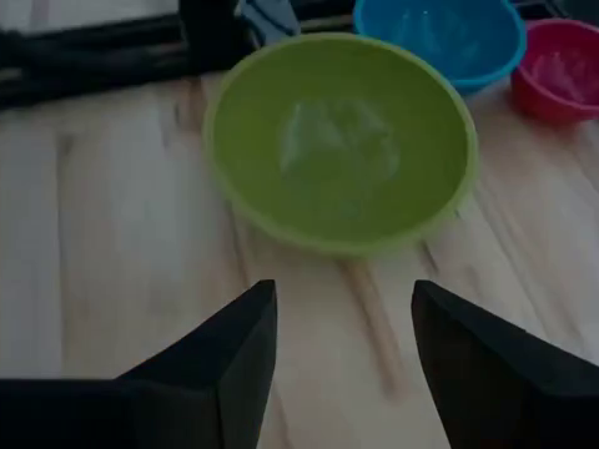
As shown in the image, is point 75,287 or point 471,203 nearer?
point 75,287

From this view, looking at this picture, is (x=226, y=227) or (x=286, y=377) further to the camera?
(x=226, y=227)

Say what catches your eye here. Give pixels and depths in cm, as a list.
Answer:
- green bowl (337,137): 34.2 cm

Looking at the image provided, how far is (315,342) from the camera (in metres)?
0.293

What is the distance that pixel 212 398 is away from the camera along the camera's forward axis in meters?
0.056

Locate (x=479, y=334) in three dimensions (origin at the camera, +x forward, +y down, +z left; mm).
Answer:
(72, 20, -32)

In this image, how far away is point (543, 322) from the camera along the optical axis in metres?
0.303

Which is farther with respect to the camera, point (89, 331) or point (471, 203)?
point (471, 203)

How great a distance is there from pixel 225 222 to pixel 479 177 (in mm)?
228

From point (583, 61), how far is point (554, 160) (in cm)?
11.4

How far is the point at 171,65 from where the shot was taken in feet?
1.284

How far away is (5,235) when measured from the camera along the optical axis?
12.75 inches

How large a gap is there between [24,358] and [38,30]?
1.078ft

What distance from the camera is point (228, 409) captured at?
0.210 ft

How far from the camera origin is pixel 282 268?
1.043ft

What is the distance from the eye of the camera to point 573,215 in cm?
34.7

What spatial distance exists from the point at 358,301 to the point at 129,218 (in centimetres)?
19.7

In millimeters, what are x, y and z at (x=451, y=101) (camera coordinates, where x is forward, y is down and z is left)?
(293, -89, -110)
